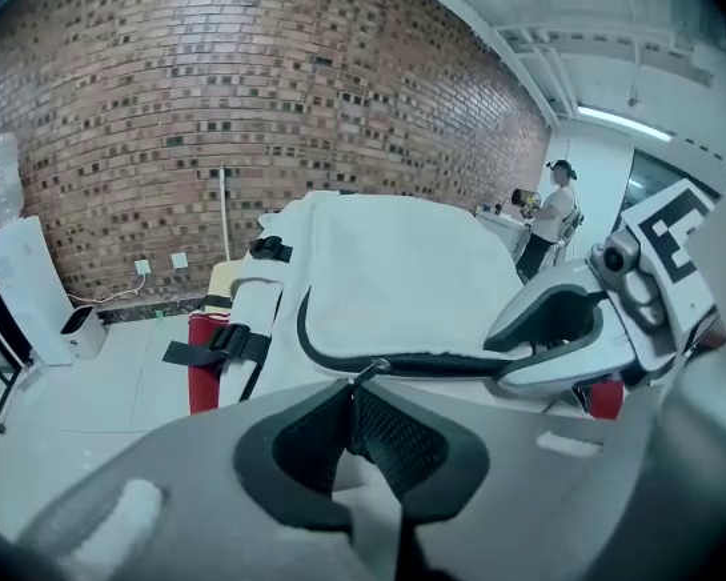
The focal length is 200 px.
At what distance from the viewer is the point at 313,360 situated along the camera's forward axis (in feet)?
0.440

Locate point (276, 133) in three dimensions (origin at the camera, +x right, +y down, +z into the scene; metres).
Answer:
(-0.444, -0.818, 0.824)

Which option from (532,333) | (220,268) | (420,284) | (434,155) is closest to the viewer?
(532,333)

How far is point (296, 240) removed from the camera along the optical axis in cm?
22.2

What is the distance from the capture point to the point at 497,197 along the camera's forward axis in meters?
2.064

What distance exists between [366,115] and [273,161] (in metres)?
0.632

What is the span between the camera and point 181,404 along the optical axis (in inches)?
25.70

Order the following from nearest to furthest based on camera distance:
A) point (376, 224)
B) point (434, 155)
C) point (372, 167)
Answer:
point (376, 224) < point (372, 167) < point (434, 155)

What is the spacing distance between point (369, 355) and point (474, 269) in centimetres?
17.1

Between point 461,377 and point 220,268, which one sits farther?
point 220,268

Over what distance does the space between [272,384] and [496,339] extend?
17.4 centimetres

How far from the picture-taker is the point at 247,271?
0.635 ft

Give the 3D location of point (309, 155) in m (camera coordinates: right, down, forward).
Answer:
(-0.295, -0.765, 0.975)

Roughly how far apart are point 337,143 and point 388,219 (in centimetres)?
109.5

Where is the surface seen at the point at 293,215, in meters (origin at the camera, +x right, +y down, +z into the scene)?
(-0.093, -0.102, 0.252)

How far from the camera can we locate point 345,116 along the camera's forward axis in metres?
0.928

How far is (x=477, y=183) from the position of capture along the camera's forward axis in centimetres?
176.4

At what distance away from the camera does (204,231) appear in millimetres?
912

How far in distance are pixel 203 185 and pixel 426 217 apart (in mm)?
1136

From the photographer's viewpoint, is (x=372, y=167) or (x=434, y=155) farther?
(x=434, y=155)

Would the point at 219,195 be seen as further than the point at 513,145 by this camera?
No

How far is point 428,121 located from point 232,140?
130.3 cm

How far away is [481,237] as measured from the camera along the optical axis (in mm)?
265
